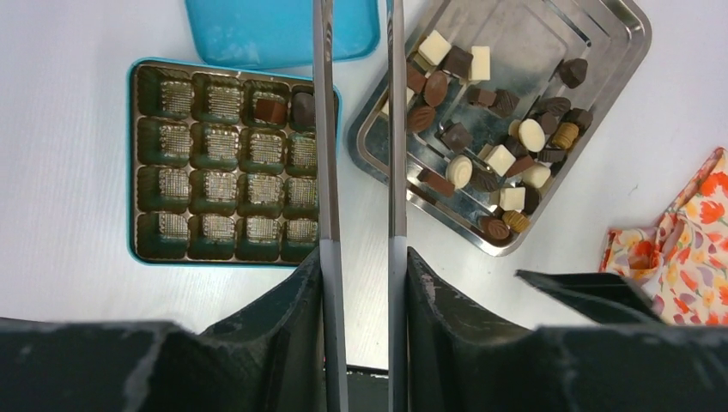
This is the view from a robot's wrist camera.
Tool tip moves 9 centimeters along its heading. Still short of the tray at 223,199 afterwards?

yes

Which way should the end effector shift to line up with the tray at 223,199, left or right?

Going by the photo, left.

Is the chocolate at 435,86 rightward of where the gripper currently is?

yes

